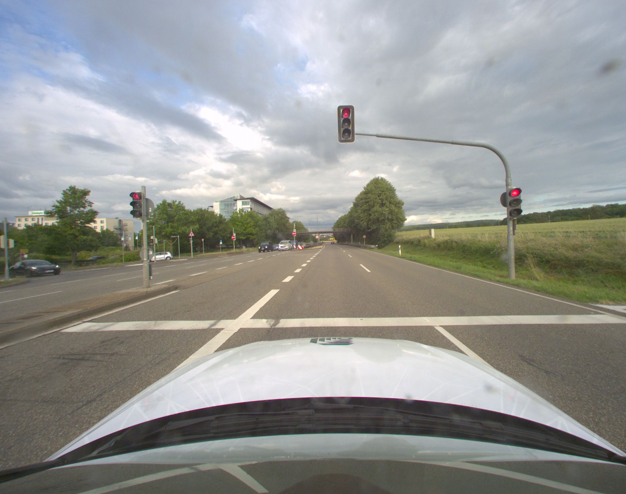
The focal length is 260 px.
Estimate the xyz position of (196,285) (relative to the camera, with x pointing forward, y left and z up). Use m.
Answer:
(9.89, 4.22, -1.39)

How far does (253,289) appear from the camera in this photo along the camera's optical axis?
8.51 meters

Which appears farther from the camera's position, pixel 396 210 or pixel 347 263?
pixel 396 210

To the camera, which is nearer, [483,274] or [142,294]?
[142,294]

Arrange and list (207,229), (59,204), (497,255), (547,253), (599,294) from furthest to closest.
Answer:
(207,229) > (59,204) > (497,255) > (547,253) > (599,294)

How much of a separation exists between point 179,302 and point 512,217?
459 inches

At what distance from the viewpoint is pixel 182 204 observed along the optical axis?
50362 mm

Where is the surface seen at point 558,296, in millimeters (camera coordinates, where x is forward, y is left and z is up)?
(6334, -6312, -1251)

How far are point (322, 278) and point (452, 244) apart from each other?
53.7 ft

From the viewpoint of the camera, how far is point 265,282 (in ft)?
32.4

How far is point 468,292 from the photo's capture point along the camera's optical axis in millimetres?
7083

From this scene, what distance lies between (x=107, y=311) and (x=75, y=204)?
5033cm

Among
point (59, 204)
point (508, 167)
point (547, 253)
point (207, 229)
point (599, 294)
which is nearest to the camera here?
point (599, 294)

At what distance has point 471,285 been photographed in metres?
8.26

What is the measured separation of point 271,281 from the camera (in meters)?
10.2

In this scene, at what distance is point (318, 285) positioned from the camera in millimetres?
8816

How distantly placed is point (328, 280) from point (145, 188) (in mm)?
6961

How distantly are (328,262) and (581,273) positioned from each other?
13.0 m

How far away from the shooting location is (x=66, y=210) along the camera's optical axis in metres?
44.9

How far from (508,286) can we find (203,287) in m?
9.99

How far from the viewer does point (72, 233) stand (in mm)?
42213

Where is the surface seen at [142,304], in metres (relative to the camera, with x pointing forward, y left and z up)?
(7.02, 4.36, -1.44)

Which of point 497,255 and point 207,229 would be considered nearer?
point 497,255
